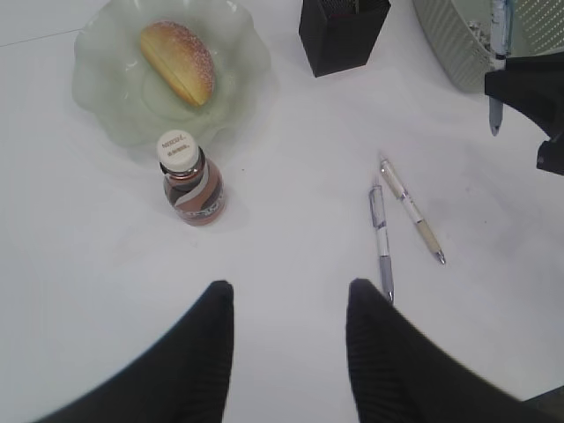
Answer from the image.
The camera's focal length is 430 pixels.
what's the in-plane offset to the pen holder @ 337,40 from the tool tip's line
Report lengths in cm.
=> right: 5.7, then up: 6.2
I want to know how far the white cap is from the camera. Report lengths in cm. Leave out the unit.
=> 34.4
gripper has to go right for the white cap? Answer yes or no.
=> no
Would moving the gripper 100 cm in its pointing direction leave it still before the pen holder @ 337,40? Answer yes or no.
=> no
